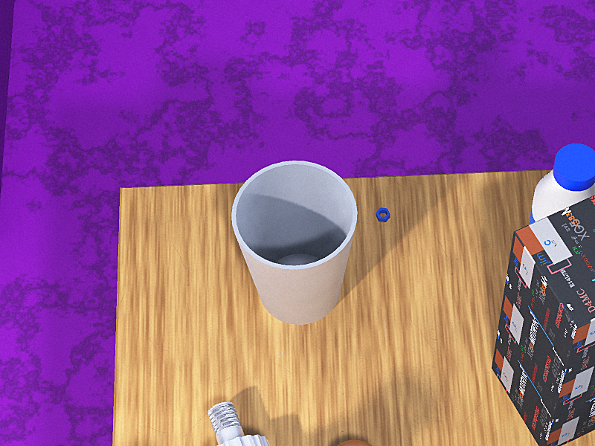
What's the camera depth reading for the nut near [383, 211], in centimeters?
I'd say 126 cm.
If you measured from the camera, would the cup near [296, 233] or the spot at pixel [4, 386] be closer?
Looks like the cup near [296, 233].
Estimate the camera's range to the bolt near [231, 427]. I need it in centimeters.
I'd estimate 114 cm.
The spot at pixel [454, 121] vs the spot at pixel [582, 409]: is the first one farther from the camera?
Yes
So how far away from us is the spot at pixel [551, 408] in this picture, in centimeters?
Roughly 110 cm.
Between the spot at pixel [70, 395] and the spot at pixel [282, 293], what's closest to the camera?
The spot at pixel [282, 293] is the nearer one.
